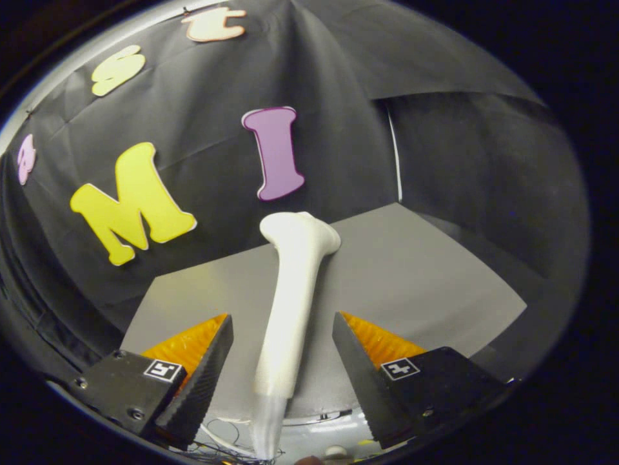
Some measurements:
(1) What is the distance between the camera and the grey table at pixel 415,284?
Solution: roughly 0.192 meters
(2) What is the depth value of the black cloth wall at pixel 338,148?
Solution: roughly 0.529 meters
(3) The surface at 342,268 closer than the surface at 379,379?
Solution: no
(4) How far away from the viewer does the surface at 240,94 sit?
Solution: roughly 0.392 meters
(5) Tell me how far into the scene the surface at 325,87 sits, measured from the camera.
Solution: roughly 0.427 meters
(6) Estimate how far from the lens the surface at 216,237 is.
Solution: roughly 0.541 meters
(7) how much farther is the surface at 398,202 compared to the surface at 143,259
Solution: roughly 0.168 meters
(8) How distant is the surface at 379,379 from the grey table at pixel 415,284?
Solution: roughly 0.150 meters
